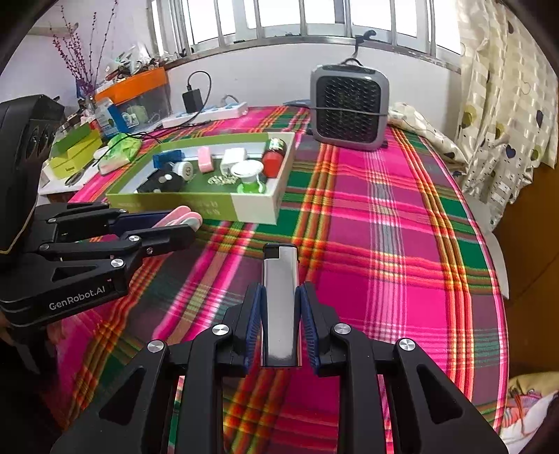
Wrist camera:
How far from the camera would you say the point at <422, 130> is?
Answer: Somewhere near 13.7 inches.
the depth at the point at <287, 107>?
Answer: 19.8 inches, roughly.
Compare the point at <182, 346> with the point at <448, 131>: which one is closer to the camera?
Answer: I'd say the point at <182, 346>.
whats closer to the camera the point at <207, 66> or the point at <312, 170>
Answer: The point at <312, 170>, by the look of it.
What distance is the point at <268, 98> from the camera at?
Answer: 24.1 inches from the camera.
